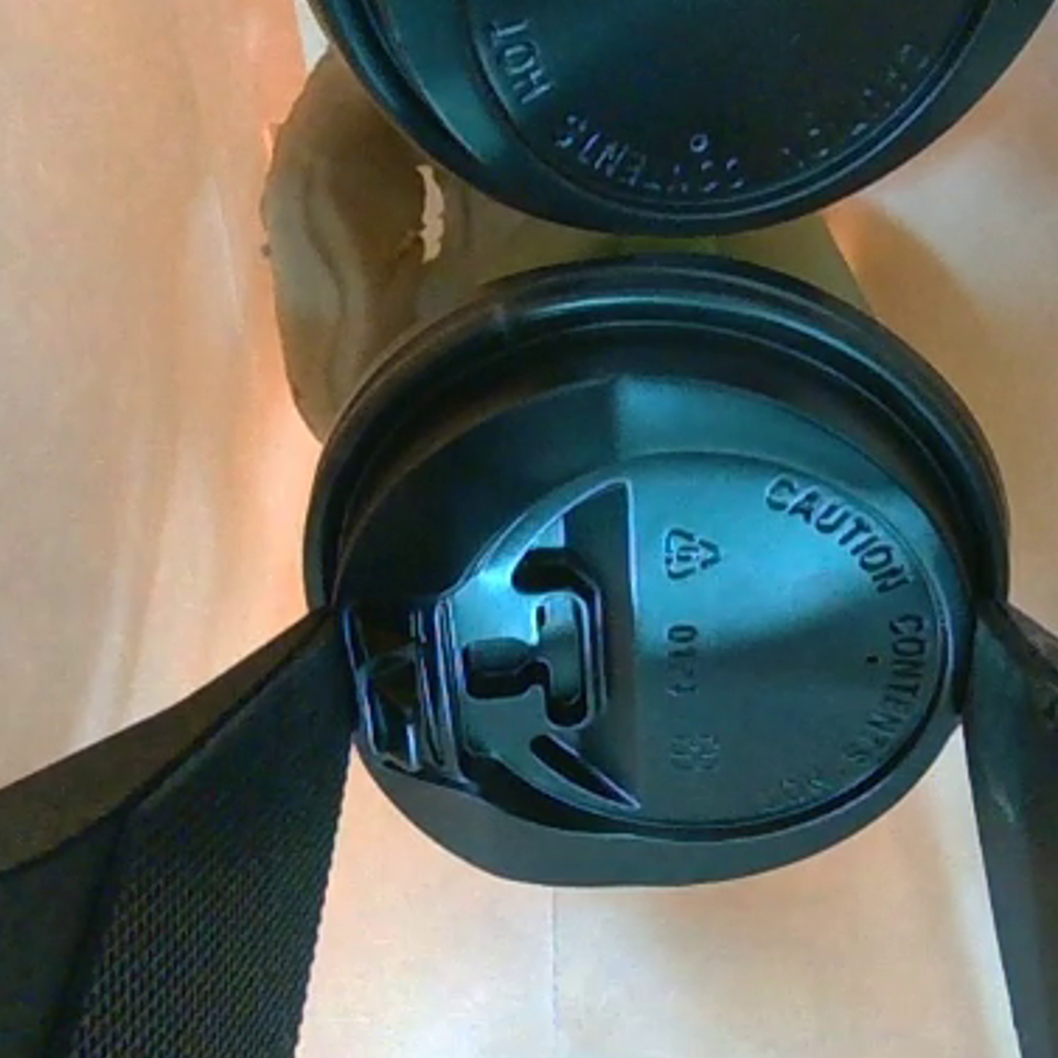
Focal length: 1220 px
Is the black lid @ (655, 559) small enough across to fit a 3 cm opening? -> no
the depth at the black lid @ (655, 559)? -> 13.5 cm
